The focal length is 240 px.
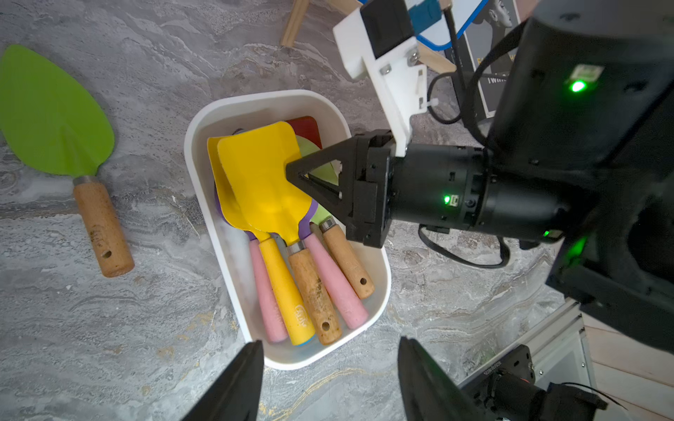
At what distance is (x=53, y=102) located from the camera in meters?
0.207

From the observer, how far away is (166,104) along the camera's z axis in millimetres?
250

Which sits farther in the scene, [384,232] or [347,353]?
[347,353]

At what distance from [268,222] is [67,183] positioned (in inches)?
7.34

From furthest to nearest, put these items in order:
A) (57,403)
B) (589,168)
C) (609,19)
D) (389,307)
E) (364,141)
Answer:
(389,307)
(57,403)
(364,141)
(589,168)
(609,19)

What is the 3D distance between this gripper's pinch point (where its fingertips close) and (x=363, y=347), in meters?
0.254

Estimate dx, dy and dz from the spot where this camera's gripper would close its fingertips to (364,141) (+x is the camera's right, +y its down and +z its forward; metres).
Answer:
(0.022, -0.097, 0.062)

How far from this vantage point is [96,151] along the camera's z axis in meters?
0.222

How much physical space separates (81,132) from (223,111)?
13.5 cm

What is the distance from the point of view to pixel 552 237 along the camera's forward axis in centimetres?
13.5

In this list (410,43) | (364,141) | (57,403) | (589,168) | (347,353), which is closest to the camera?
(589,168)

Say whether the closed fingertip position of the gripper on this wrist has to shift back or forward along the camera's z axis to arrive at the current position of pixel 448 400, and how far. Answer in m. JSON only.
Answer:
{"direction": "back", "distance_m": 0.033}

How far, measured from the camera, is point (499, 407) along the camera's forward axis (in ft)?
1.249

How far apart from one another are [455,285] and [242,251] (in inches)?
13.26

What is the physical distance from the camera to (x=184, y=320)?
0.794 ft

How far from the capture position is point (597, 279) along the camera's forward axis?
4.56 inches

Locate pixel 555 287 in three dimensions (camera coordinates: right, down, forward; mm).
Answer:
(140, 42, 146)

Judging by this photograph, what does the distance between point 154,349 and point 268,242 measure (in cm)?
14.7

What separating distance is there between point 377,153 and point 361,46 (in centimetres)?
5.9

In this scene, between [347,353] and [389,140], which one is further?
[347,353]

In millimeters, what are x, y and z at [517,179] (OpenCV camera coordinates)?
(106, -19, 133)

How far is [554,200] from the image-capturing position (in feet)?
0.423

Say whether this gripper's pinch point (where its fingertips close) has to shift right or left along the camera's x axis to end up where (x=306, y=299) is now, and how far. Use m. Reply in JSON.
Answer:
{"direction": "left", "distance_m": 0.023}

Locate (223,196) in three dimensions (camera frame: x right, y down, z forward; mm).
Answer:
(-97, -16, 213)

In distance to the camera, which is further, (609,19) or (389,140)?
(389,140)

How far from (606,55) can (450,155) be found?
74 mm

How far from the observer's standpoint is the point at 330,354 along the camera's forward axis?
0.980 ft
